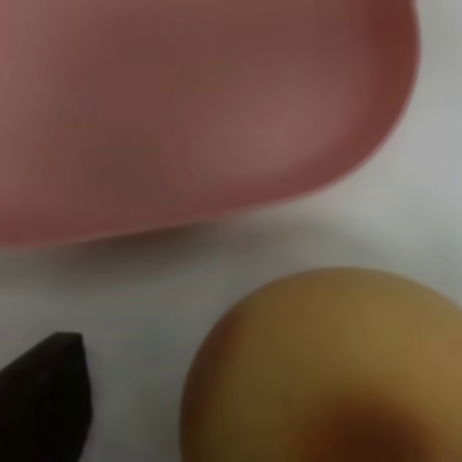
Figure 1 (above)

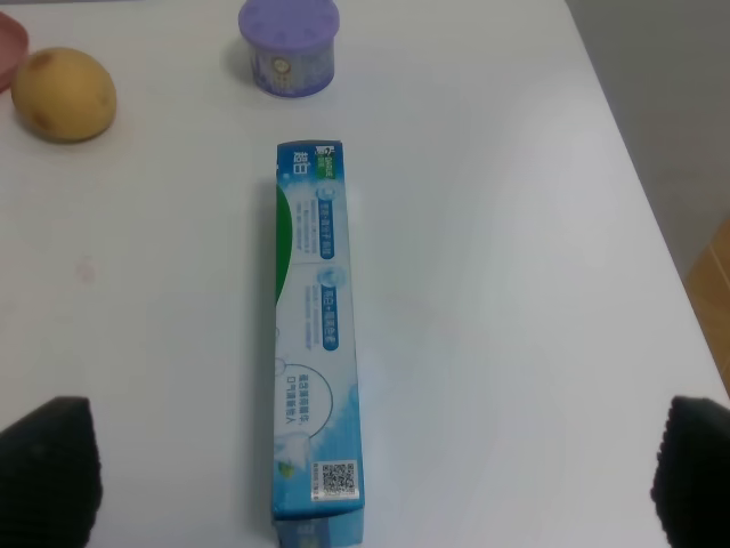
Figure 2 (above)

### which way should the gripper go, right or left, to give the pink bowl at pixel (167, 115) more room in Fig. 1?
Right.

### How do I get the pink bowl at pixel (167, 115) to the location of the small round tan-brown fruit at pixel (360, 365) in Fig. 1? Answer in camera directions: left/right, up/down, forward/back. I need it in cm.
3.8 cm right; 4.7 cm down; 5.0 cm back.

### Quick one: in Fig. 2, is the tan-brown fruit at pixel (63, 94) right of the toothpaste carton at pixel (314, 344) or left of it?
Left.

